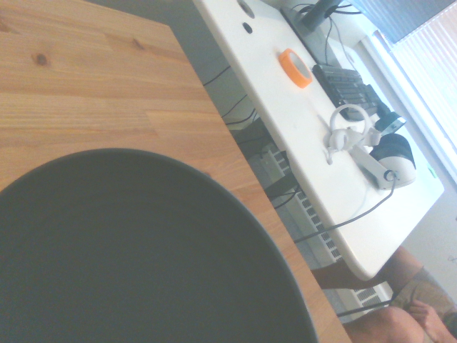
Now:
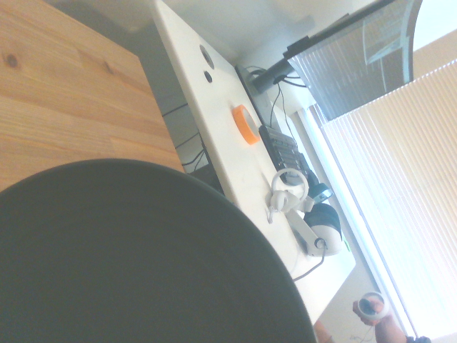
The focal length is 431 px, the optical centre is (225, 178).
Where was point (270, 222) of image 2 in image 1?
[330, 163]
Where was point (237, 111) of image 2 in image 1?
[283, 56]
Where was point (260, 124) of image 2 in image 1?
[313, 64]
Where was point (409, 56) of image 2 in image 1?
out of view
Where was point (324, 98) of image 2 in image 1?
[383, 20]
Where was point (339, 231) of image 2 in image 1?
[411, 159]
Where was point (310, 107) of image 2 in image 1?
[375, 32]
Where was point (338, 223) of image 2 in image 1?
[409, 152]
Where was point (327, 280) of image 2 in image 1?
[406, 212]
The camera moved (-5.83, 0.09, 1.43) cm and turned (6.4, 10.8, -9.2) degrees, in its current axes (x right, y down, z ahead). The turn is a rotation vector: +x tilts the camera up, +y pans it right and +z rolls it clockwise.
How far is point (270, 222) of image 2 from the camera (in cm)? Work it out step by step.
Same point in image 1: (330, 163)
Lens distortion: small
Corrected for the turn = (330, 163) rotated by (-6.4, -10.8, 9.2) degrees = (244, 221)
Disparity in x = 244 - 270 = -26 px
Pixels from centre = 244 - 225 = 19 px
Depth = (focal length × move right - pixels from centre × move ahead) / disparity = (431 × (-5.83) - 19 × 1.43) / (-26) = (-2512.73 - 27.17) / (-26) = -2539.9 / (-26) = 97.7 cm
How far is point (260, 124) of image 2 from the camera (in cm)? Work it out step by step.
Same point in image 1: (313, 64)
Lens distortion: small
Corrected for the turn = (313, 64) rotated by (-6.4, -10.8, 9.2) degrees = (242, 125)
Disparity in x = 242 - 260 = -18 px
Pixels from centre = 242 - 225 = 17 px
Depth = (focal length × move right - pixels from centre × move ahead) / disparity = (431 × (-5.83) - 17 × 1.43) / (-18) = (-2512.73 - 24.31) / (-18) = -2537.04 / (-18) = 140.9 cm
